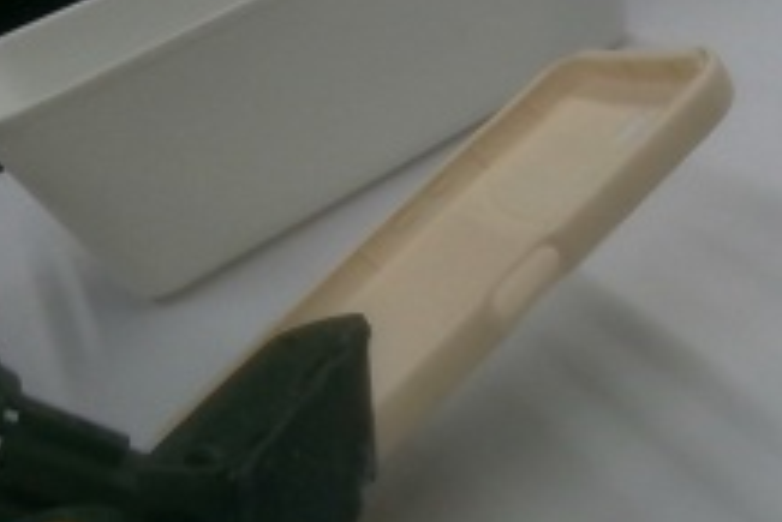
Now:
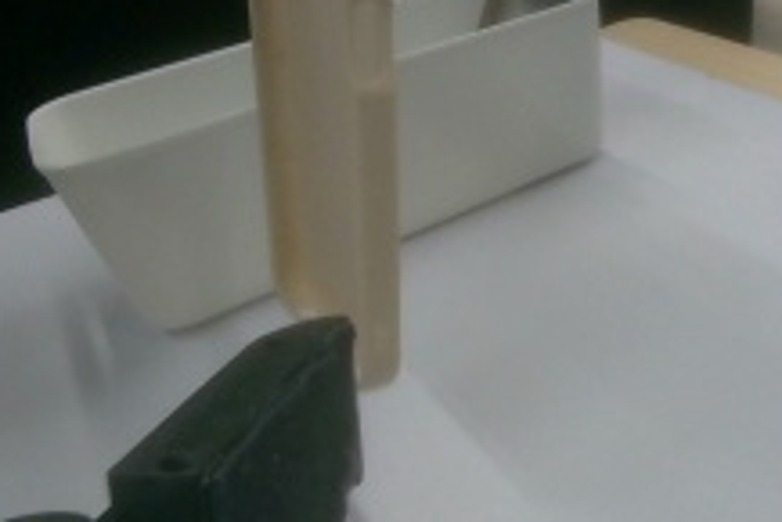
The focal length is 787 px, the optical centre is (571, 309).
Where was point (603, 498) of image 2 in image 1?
[665, 458]
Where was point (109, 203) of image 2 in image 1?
[53, 160]
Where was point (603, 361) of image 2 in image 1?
[650, 287]
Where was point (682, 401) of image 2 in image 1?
[751, 328]
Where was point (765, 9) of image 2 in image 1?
out of view
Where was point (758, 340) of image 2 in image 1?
out of view
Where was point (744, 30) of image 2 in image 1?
out of view
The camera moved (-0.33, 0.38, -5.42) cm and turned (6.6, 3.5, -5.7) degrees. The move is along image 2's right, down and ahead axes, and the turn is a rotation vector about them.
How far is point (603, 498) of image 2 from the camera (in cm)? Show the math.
In image 1: (665, 458)
Lens distortion: small
Corrected for the turn = (665, 458) rotated by (-6.6, -3.5, 5.7) degrees = (598, 560)
Parallax in y = 560 − 498 = 62 px
Pixels from centre = 560 − 309 = 251 px
Depth = (focal length × move down − pixels from centre × move ahead) ÷ parallax = (787 × 0.38 − 251 × (-5.42)) ÷ 62 = (299.06 − (-1360.42)) ÷ 62 = 1659.48 ÷ 62 = 26.8 cm
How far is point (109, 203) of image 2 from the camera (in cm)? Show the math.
In image 1: (53, 160)
Lens distortion: small
Corrected for the turn = (53, 160) rotated by (-6.6, -3.5, 5.7) degrees = (6, 194)
Parallax in x = 6 − 109 = -103 px
Pixels from centre = 6 − 571 = -565 px
Depth = (focal length × move right − pixels from centre × move ahead) ÷ parallax = (787 × (-0.33) − (-565) × (-5.42)) ÷ (-103) = (-259.71 − 3062.3) ÷ (-103) = -3322.01 ÷ (-103) = 32.3 cm
